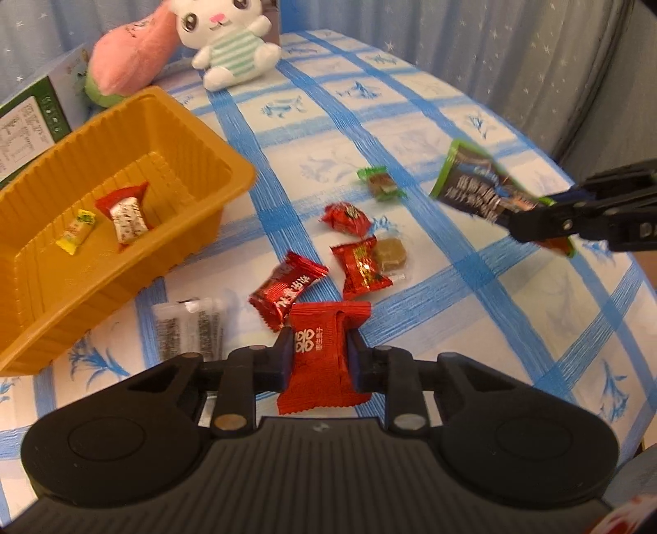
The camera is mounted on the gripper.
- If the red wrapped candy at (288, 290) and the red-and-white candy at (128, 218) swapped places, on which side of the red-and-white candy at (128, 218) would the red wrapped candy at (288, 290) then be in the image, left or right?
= left
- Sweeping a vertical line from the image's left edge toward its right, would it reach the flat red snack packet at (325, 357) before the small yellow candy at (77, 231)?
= no
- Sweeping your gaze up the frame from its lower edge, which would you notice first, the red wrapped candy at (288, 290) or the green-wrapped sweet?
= the red wrapped candy
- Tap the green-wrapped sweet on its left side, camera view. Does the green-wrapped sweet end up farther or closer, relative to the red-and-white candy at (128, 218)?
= farther
